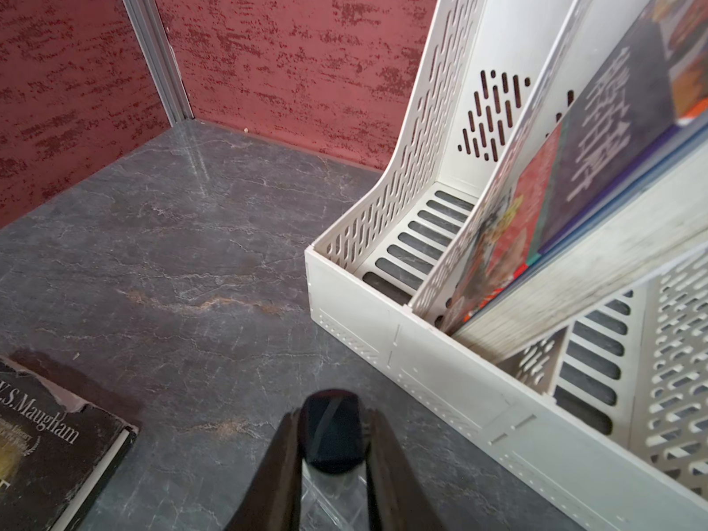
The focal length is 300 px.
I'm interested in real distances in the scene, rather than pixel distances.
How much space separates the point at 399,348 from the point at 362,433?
136 mm

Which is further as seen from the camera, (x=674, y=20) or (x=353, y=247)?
(x=353, y=247)

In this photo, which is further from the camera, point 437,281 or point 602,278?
point 437,281

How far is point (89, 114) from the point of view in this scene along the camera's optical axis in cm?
42.6

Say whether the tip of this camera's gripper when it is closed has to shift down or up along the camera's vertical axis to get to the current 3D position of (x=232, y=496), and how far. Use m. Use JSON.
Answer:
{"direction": "down", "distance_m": 0.094}

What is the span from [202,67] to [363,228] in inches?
17.20

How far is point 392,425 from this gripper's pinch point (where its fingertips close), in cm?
15.1

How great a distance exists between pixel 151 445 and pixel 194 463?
0.04m

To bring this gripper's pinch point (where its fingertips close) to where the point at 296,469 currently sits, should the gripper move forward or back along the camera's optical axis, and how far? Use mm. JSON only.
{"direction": "back", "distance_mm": 22}

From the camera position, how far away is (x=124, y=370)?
9.38 inches

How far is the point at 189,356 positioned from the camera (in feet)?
0.82

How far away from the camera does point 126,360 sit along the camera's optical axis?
0.24 m

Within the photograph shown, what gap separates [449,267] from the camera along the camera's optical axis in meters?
0.26

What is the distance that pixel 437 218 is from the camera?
369mm

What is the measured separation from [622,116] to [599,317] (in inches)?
8.49

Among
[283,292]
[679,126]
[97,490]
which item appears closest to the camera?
[679,126]

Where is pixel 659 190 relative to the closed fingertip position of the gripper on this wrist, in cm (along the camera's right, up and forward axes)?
(11.6, 7.4, 2.0)

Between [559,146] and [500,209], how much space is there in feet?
0.29

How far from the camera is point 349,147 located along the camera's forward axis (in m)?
0.47

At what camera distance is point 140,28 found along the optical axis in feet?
1.46

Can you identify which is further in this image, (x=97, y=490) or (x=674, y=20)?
(x=97, y=490)

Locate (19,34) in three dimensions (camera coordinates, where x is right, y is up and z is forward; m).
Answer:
(-0.417, 0.269, 0.331)

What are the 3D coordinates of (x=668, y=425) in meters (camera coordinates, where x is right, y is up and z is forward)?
(0.196, -0.093, 0.206)

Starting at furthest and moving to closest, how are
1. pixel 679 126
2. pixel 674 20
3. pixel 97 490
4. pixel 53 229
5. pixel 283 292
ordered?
pixel 53 229, pixel 283 292, pixel 97 490, pixel 674 20, pixel 679 126

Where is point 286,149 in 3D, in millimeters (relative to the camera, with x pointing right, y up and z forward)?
(-110, 173, 464)

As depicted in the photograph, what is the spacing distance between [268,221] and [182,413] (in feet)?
0.70

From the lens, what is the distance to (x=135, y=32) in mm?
446
